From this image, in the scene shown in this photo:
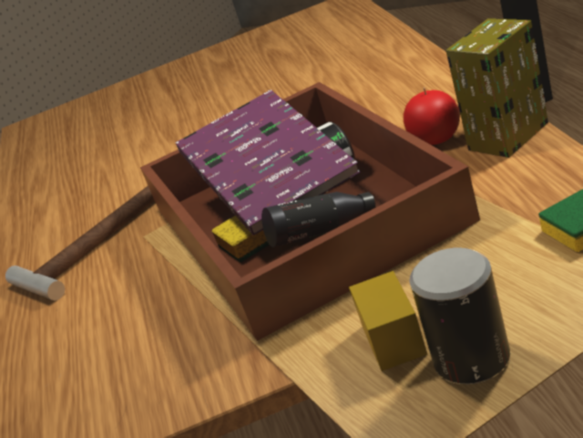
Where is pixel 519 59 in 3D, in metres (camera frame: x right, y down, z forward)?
(0.287, -0.200, 1.115)

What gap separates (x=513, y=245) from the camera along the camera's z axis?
98.4 cm

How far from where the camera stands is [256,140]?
3.877ft

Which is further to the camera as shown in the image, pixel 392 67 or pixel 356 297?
pixel 392 67

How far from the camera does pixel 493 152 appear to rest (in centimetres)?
115.9

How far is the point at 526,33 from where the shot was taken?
43.83 inches

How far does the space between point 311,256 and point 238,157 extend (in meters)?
0.250

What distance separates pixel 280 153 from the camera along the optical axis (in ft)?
3.763

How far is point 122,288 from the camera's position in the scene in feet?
3.815

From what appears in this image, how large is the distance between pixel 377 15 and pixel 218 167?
711 millimetres

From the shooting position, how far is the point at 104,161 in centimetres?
153.5

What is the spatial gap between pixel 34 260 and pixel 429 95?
0.619m

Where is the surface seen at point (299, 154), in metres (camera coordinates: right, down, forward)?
(0.010, -0.082, 1.135)

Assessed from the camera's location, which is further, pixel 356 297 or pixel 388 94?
pixel 388 94

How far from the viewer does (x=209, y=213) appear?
1.252 metres

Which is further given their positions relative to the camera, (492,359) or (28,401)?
(28,401)

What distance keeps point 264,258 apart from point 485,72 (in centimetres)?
35.7
